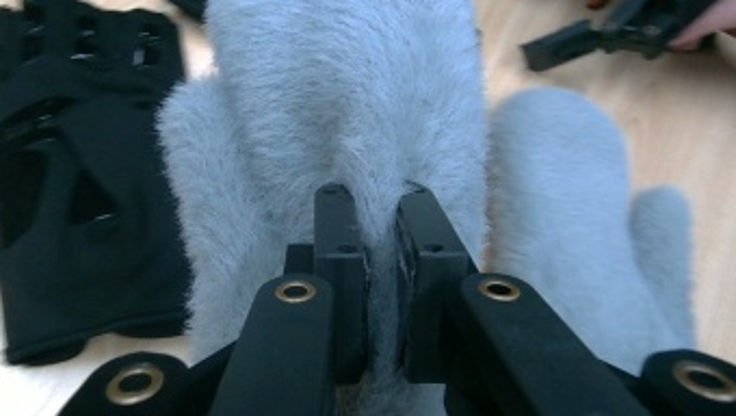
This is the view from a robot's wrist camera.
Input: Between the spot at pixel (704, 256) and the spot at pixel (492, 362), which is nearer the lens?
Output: the spot at pixel (492, 362)
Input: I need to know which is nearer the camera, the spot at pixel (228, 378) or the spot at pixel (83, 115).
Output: the spot at pixel (228, 378)
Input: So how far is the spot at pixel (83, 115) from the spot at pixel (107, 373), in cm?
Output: 19.9 centimeters
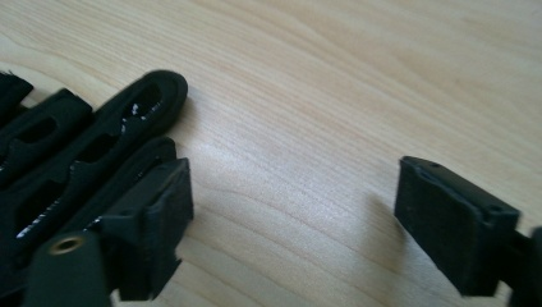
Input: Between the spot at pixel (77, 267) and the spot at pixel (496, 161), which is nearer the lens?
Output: the spot at pixel (77, 267)
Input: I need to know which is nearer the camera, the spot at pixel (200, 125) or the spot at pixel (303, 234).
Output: the spot at pixel (303, 234)
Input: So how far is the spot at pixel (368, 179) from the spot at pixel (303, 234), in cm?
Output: 3.6 centimeters
